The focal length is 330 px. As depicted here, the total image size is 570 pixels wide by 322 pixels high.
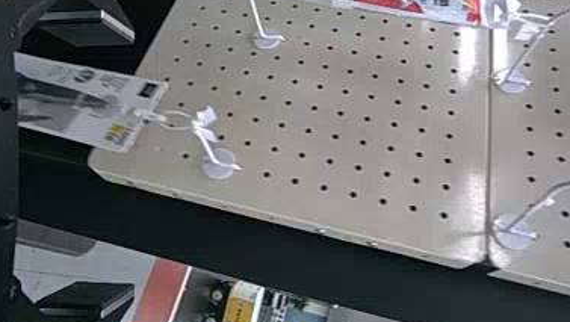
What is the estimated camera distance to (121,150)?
0.245m

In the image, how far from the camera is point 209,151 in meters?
0.314

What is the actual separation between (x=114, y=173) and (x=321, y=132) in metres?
0.217

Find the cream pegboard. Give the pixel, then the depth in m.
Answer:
(360, 133), 0.344 m

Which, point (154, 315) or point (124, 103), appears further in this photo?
point (154, 315)

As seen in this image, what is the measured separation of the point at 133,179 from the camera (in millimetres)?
337

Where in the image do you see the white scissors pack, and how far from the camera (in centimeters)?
(80,102), 26.6 centimeters

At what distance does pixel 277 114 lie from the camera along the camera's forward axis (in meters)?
0.357

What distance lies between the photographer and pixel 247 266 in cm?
33.2

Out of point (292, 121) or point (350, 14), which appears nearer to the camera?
point (292, 121)

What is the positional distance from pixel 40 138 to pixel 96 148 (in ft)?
0.299

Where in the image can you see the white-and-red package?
(412, 0)

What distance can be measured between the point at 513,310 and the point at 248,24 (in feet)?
1.386

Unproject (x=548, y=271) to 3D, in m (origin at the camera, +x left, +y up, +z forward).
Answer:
(-0.234, -0.098, 0.284)

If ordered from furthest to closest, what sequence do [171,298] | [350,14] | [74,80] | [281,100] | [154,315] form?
[171,298] > [154,315] > [350,14] > [281,100] > [74,80]

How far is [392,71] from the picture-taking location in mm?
374

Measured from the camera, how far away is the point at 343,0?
0.984 ft

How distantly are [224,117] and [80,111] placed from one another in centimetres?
13.6

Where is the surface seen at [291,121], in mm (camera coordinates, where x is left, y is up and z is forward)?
(-7, 42, 353)

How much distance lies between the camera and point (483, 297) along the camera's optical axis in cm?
31.1
